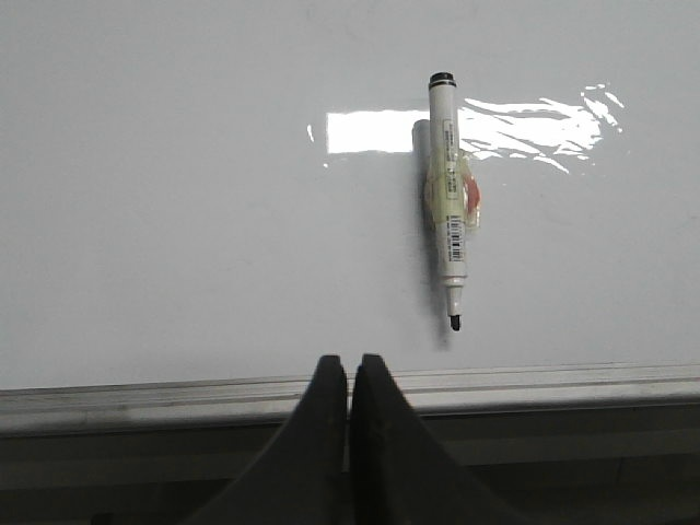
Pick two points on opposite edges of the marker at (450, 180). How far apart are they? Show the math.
Actual span ≈ 11.8 cm
Endpoints: (446, 298), (454, 81)
Apparent span = sqrt((454 - 446)^2 + (298 - 81)^2) = 217 px
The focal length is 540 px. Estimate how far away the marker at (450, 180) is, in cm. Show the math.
Distance = focal length * actual span / apparent span = 540 * 11.8 / 217 = 29.4 cm
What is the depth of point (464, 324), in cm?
29.1
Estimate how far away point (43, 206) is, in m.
0.291
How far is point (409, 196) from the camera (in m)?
0.308
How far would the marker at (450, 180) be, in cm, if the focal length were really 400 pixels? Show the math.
Distance = focal length * actual span / apparent span = 400 * 11.8 / 217 = 21.8 cm
